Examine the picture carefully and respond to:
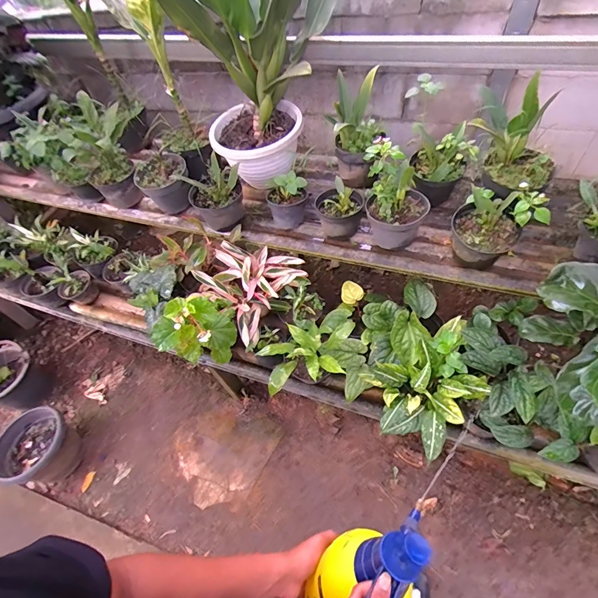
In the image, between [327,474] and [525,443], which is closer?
[525,443]

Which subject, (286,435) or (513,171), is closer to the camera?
(513,171)

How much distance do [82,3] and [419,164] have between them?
1.332 m

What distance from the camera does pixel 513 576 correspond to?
116.6 centimetres

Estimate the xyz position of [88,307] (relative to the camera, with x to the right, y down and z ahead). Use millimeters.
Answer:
(-935, 39, 1584)

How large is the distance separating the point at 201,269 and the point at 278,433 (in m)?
0.788

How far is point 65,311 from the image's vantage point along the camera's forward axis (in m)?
1.632

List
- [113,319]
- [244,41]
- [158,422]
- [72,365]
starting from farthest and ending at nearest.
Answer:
1. [72,365]
2. [158,422]
3. [113,319]
4. [244,41]

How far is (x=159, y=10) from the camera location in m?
1.001

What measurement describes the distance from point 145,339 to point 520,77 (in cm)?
183.2

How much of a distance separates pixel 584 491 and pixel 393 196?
1270 mm

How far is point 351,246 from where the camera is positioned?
116.9cm

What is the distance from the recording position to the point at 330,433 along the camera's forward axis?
1.536 m

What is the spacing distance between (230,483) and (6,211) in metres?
2.059

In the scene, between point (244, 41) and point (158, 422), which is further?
point (158, 422)

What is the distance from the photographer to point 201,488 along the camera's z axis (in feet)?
4.816

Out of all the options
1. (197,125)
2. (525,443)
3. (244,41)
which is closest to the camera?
(525,443)

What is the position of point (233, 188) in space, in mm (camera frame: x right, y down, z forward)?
(-221, -372, 1197)

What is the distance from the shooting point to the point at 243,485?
1444mm

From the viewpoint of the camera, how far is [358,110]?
116.2 centimetres

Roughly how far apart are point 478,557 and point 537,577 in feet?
0.571

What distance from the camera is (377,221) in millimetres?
1056

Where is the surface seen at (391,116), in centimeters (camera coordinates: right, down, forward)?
(42.0, -83.1, 162.8)
